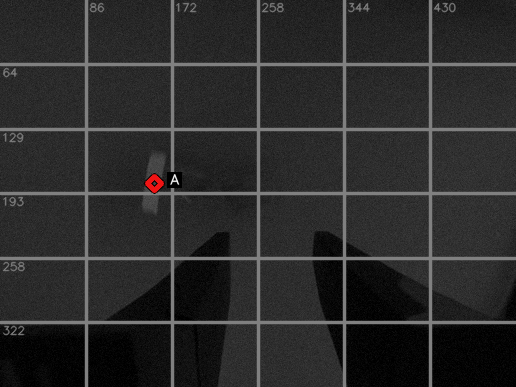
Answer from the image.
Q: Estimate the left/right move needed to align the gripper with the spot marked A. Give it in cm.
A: left 5.5 cm
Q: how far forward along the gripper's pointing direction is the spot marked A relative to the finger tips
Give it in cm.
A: 6.9 cm
